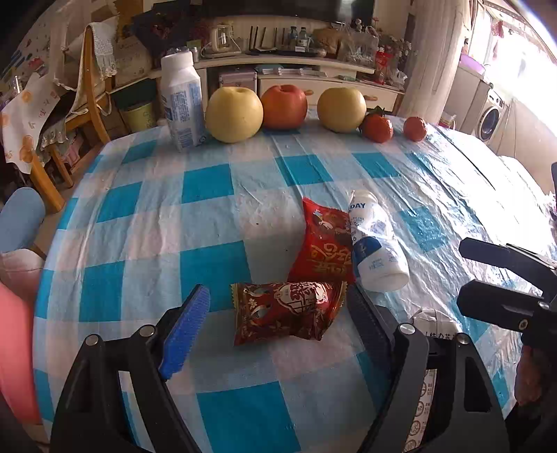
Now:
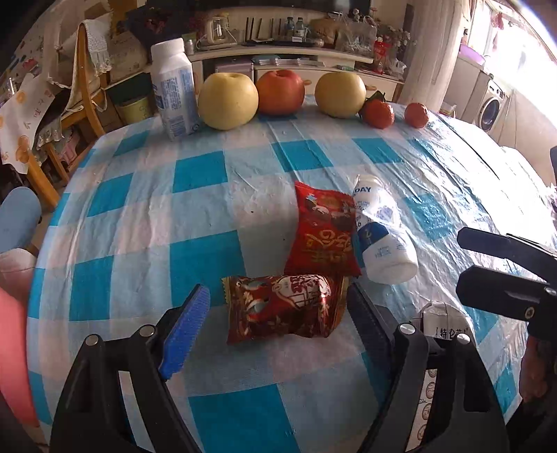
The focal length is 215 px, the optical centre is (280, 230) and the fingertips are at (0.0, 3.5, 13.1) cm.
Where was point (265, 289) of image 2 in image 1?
[268, 296]
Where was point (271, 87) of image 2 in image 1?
[275, 102]
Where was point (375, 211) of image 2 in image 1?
[369, 226]
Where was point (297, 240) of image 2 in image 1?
[302, 251]
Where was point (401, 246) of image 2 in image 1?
[394, 258]
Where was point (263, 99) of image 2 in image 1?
[267, 114]
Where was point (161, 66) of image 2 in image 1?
[171, 79]
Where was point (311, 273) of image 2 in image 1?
[311, 280]
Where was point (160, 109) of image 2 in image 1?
[168, 120]
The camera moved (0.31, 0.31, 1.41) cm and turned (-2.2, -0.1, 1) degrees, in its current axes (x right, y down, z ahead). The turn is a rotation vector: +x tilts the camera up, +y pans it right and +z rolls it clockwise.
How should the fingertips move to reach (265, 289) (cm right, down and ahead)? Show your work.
Same point in image 1: (268, 296)
Lens distortion: small
Corrected for the turn = (268, 296) rotated by (2.2, 0.1, -1) degrees = (270, 287)
Shift in x = 270 - 265 = 5 px, too small to triangulate
Depth by eye ~ 11.5 cm
Right of the camera = (x - centre x) * depth / focal length = (265 - 280) * 11.5 / 215 = -0.8 cm
Down from the camera = (y - centre y) * depth / focal length = (289 - 230) * 11.5 / 215 = 3.2 cm
From the fingertips = (right, down, depth) - fingertips = (-0.8, 3.2, 11.5) - (0.0, 3.5, 13.1) = (-0.8, -0.3, -1.6) cm
Is that point where the fingertips would close? yes
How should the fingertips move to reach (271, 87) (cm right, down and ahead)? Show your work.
Same point in image 1: (275, 102)
Lens distortion: too large to triangulate
Depth by eye ~ 23.9 cm
Right of the camera ~ -1.1 cm
Down from the camera ~ -19.0 cm
From the fingertips = (right, down, depth) - fingertips = (-1.1, -19.0, 23.9) - (0.0, 3.5, 13.1) = (-1.1, -22.5, 10.8) cm
Is that point where the fingertips would close? no
